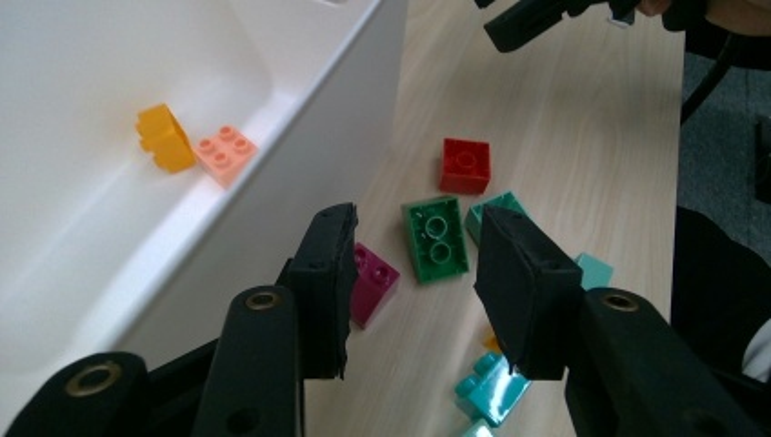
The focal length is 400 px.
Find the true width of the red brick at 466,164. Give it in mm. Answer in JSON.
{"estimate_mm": 32}
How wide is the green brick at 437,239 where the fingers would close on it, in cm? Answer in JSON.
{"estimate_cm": 3.6}
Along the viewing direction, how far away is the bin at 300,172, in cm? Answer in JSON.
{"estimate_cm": 13.9}
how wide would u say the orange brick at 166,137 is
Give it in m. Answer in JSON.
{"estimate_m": 0.026}
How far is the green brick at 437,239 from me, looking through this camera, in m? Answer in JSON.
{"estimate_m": 0.246}
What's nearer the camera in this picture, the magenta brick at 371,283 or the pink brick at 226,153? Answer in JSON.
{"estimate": "magenta brick"}
